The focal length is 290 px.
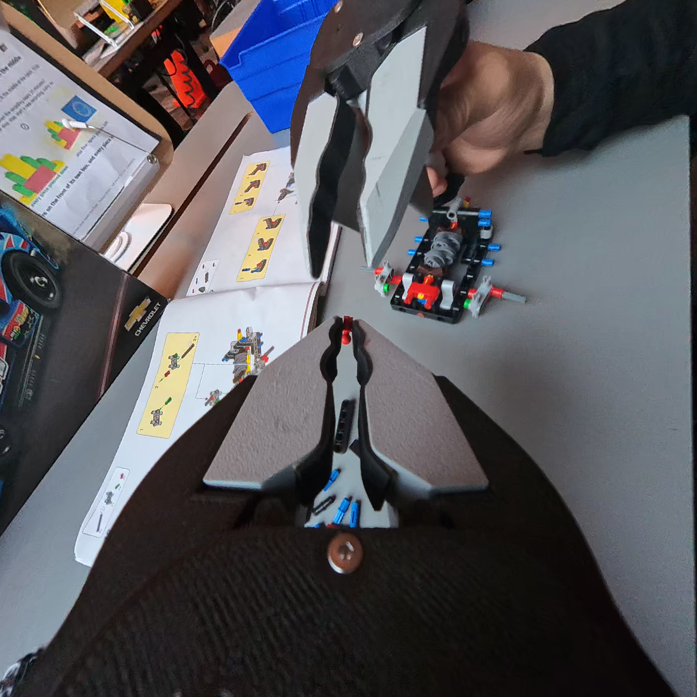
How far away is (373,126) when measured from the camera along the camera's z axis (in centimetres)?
12.9

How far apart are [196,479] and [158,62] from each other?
2.25 m

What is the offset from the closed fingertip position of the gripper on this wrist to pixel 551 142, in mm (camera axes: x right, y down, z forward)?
(147, -134, 59)

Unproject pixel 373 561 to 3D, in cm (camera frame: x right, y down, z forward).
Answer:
(0.4, 3.6, 4.9)

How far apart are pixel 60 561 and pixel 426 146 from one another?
41.8 centimetres

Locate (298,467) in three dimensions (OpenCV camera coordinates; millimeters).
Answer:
(-12, 28, 68)

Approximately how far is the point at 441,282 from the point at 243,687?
8.76 inches

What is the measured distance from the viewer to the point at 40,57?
356 mm

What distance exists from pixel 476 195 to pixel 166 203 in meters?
0.50

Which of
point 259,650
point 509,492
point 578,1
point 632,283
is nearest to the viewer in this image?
point 259,650

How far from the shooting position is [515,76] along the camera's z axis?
162mm

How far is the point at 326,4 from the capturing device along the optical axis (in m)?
0.46

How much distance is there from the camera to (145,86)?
2.90 m

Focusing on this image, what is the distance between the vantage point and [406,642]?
4.1cm

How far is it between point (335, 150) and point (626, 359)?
0.21m

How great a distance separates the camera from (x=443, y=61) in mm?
117

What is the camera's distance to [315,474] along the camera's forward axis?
7.2 cm

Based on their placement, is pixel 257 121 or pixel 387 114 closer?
pixel 387 114

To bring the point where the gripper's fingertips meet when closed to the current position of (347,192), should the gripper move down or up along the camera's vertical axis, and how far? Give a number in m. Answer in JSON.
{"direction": "up", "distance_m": 0.076}

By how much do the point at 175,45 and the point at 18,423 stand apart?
215.6cm

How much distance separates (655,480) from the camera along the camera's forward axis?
15.1cm

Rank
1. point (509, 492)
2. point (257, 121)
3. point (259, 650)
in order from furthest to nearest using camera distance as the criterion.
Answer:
point (257, 121) → point (509, 492) → point (259, 650)

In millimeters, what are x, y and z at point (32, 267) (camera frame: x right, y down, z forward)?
(-285, -74, 264)

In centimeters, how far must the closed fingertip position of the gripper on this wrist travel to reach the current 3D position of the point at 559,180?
24.1

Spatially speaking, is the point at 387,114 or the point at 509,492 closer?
the point at 509,492

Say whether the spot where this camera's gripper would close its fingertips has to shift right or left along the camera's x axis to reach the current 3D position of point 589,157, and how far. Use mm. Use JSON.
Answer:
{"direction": "right", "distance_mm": 205}

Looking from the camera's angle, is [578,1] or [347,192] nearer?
[347,192]
